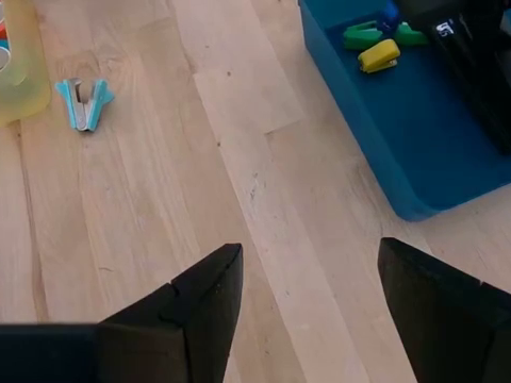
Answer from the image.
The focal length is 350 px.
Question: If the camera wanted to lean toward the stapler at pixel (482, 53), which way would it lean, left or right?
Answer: Right.

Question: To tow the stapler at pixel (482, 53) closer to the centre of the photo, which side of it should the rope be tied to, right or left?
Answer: Left.

